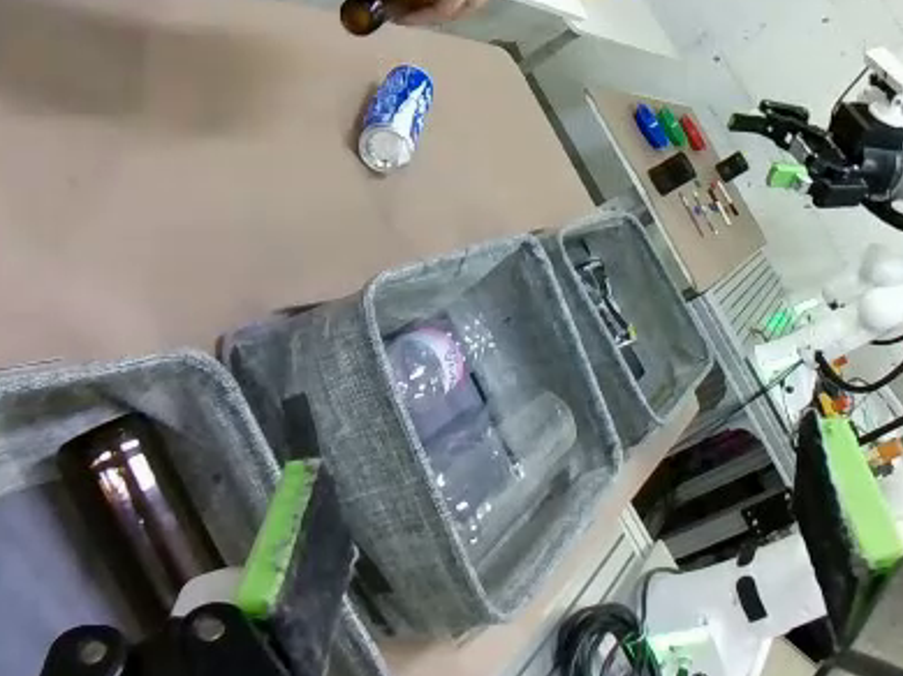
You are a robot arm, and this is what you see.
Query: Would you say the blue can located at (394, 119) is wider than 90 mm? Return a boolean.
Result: False
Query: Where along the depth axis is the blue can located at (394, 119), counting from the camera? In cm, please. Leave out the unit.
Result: 74.0
